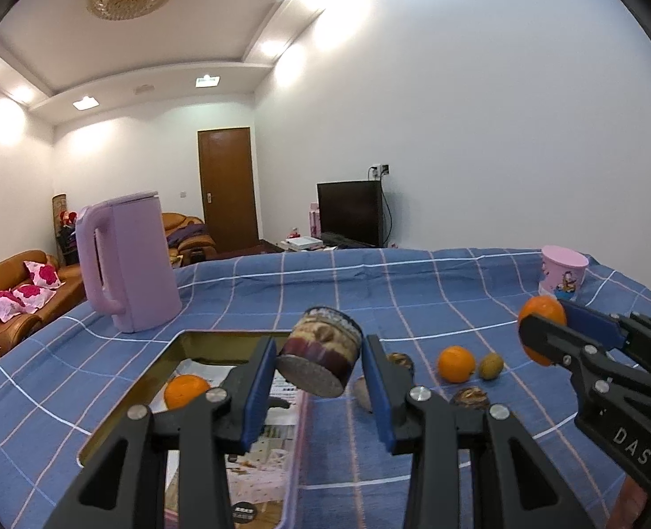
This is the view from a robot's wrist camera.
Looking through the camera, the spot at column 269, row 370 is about 10 cm away.
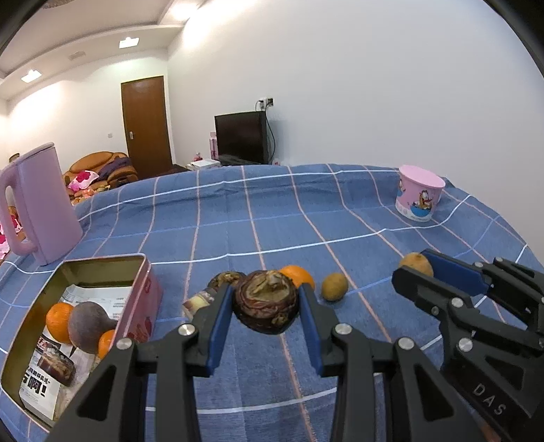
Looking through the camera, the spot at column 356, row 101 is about 100 cm away.
